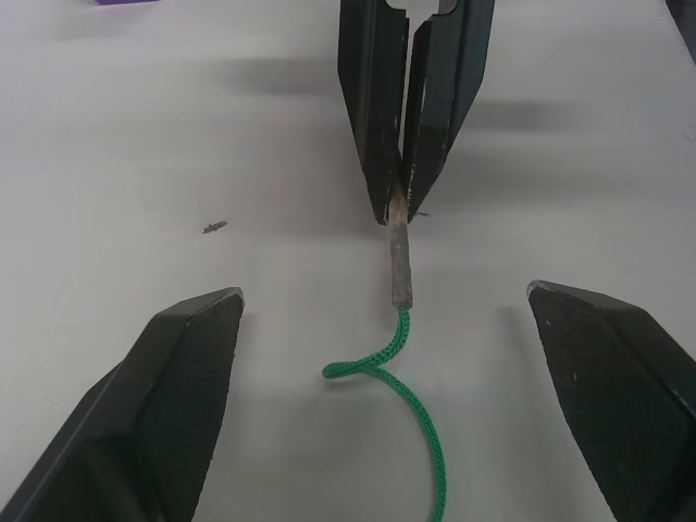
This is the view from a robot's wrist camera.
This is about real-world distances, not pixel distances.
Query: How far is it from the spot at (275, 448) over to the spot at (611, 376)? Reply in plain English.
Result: The spot at (275, 448) and the spot at (611, 376) sit about 7.0 centimeters from each other.
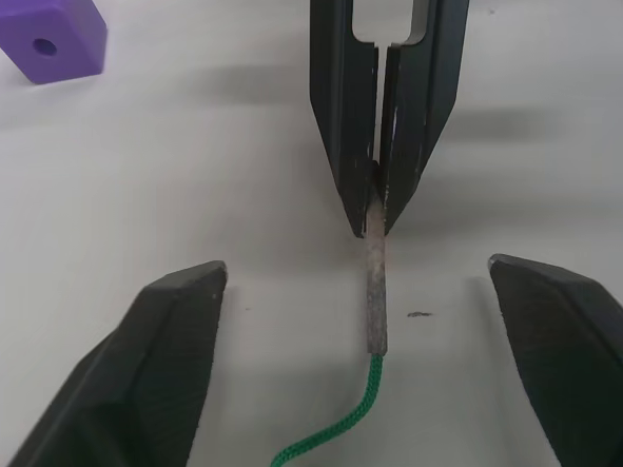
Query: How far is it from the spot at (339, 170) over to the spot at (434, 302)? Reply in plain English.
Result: The spot at (339, 170) and the spot at (434, 302) sit about 4.2 centimeters from each other.
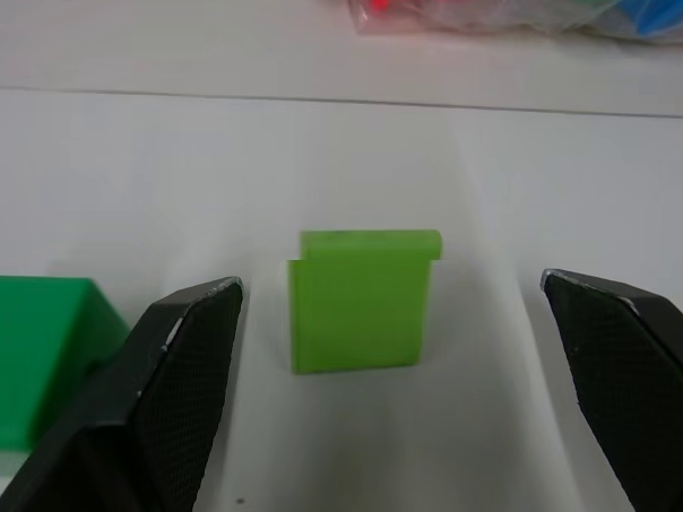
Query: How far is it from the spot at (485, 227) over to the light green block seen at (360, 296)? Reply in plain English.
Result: The spot at (485, 227) and the light green block seen at (360, 296) sit about 6.3 centimeters from each other.
